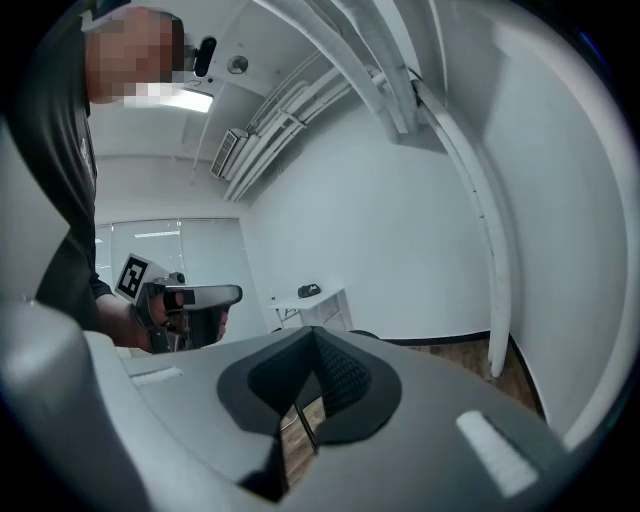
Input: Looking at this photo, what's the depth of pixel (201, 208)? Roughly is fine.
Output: Roughly 2.2 metres.
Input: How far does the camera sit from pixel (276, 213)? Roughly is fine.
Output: Roughly 2.4 metres.
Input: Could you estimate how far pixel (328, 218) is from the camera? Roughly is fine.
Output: Roughly 1.8 metres.
